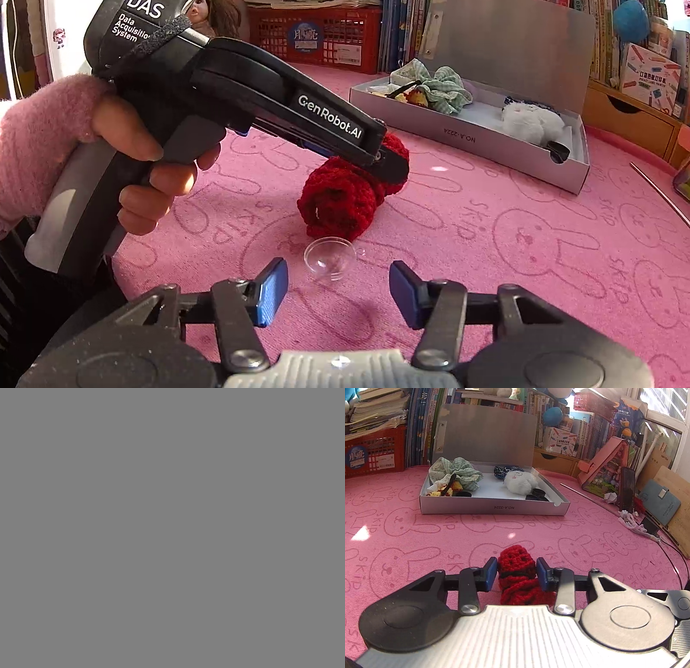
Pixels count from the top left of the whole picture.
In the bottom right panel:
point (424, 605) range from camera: 2.2in
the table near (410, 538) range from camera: 7.8in
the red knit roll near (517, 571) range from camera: 5.5in
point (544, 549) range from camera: 9.8in
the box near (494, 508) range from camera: 11.2in
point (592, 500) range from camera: 19.2in
